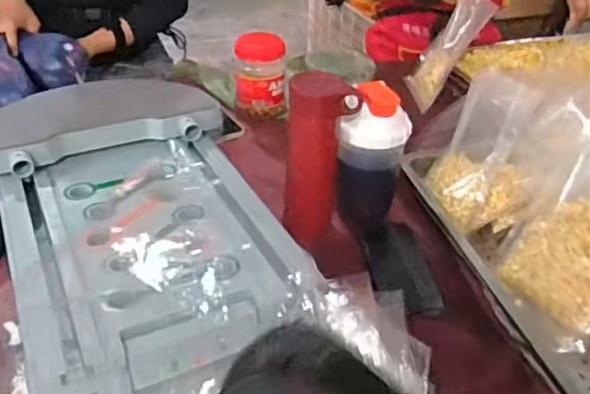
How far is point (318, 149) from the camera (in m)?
0.744
